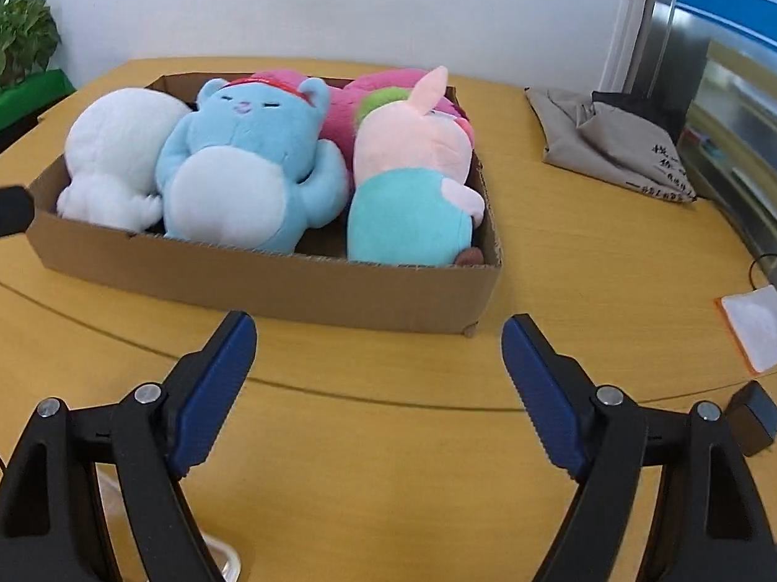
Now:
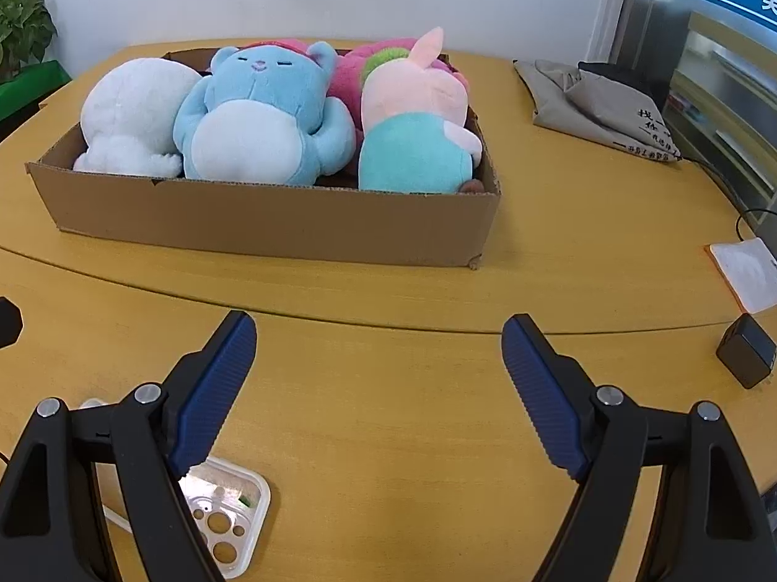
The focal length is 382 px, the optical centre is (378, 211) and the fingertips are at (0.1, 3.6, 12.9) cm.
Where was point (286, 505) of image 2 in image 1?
[256, 574]
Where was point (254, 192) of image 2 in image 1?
[231, 257]
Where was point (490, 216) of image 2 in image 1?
[488, 289]
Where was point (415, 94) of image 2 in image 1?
[412, 146]
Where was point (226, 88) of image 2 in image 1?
[208, 131]
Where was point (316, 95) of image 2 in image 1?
[305, 140]
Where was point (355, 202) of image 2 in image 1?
[339, 273]
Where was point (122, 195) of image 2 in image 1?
[99, 245]
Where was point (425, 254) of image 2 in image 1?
[416, 323]
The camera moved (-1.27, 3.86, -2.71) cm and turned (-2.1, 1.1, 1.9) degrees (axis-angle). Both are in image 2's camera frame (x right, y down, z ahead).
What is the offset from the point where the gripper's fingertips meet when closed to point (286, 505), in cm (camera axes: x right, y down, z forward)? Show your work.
In image 1: (256, 574)
Lens distortion: too large to triangulate
Depth ≈ 17.0 cm
Right of the camera ≈ -5.4 cm
Down from the camera ≈ 17.3 cm
Offset = (right, down, depth) − fingertips = (-5.4, 17.3, 17.0) − (0.1, 3.6, 12.9) = (-5.5, 13.7, 4.1) cm
Between the fingers? no
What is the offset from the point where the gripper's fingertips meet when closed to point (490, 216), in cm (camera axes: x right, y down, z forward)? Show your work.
In image 1: (488, 289)
Lens distortion: small
Corrected for the turn = (488, 289) rotated by (2.1, -1.1, -1.9) degrees = (482, 271)
Parallax in y = 271 − 216 = 55 px
Pixels from centre = 271 − 211 = 60 px
Depth = (focal length × move down − pixels from centre × move ahead) / parallax = (382 × 3.86 − 60 × (-2.71)) / 55 = (1474.52 − (-162.6)) / 55 = 1637.12 / 55 = 29.8 cm
Right of the camera ≈ 9.0 cm
Down from the camera ≈ 0.4 cm
Offset = (right, down, depth) − fingertips = (9.0, 0.4, 29.8) − (0.1, 3.6, 12.9) = (8.9, -3.2, 16.9) cm
Between the fingers? no
